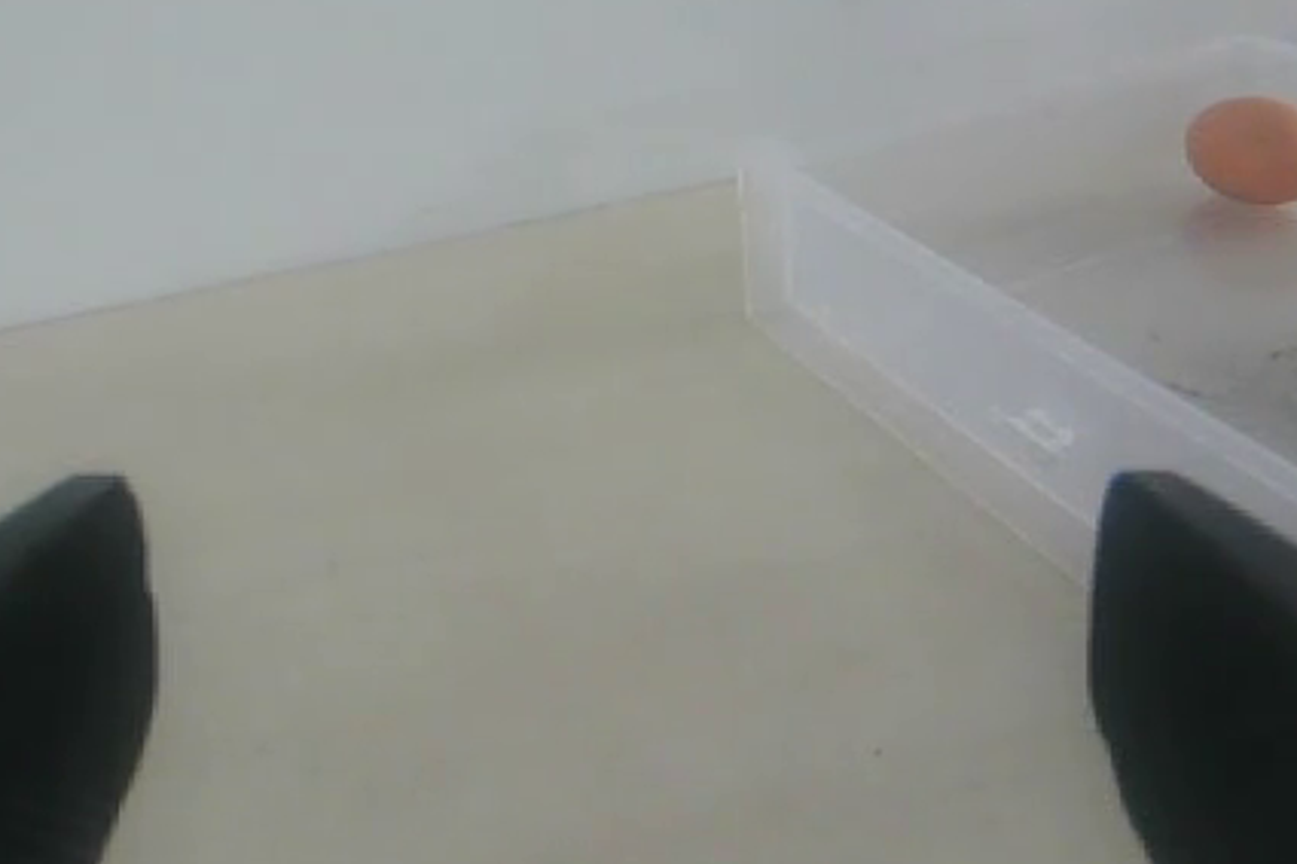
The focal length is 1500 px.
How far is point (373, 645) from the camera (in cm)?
43.9
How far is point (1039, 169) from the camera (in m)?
0.619
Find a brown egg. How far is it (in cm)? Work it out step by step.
Position in the image: (1255, 148)
Opposite edges: (1258, 99), (1258, 203)
Size in the image = 203 − 99 = 104 px
Physical size ≈ 4.0 cm
Depth = focal length × physical size / size in the image = 1500 × 4.0 / 104 = 57.7 cm
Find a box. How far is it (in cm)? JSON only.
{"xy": [935, 261], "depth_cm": 46.4}
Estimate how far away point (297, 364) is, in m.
0.600
